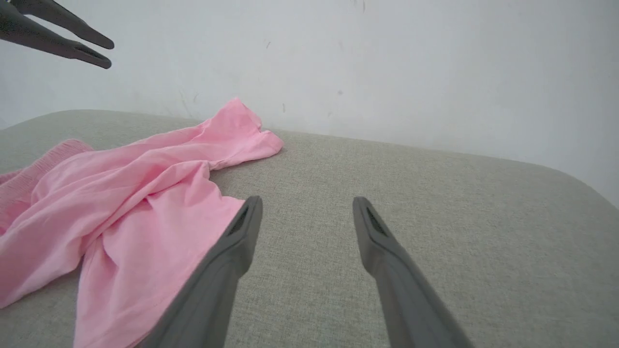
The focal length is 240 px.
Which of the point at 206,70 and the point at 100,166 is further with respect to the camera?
the point at 206,70

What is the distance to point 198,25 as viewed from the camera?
19.31 inches

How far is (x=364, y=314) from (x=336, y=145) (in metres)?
0.264

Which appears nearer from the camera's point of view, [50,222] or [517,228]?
[50,222]

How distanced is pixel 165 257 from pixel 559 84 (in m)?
0.654

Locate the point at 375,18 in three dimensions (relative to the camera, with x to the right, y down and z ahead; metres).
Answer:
(0.120, -0.276, 0.418)

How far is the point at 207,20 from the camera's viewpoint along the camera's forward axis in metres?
0.480

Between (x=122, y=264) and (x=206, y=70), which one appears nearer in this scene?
(x=122, y=264)

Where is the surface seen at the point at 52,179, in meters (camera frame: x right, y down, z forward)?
(-0.243, 0.005, 0.219)

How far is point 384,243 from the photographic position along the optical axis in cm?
7.9

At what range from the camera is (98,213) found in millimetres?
190

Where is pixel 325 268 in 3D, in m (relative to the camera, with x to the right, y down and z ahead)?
(0.015, 0.079, 0.199)

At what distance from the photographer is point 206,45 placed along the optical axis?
1.678 feet

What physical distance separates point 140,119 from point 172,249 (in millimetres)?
366

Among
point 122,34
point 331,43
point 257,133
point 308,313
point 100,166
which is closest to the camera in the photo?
point 308,313

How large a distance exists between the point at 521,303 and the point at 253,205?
0.222m

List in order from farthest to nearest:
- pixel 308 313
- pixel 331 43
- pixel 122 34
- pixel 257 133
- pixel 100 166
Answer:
pixel 122 34
pixel 331 43
pixel 257 133
pixel 100 166
pixel 308 313

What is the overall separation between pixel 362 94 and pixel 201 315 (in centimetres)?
50.7

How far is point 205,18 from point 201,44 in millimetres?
54

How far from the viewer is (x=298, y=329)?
0.535 ft

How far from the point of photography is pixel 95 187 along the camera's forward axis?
0.198 metres

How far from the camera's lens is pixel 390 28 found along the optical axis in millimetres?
422

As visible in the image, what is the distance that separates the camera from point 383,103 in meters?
0.505
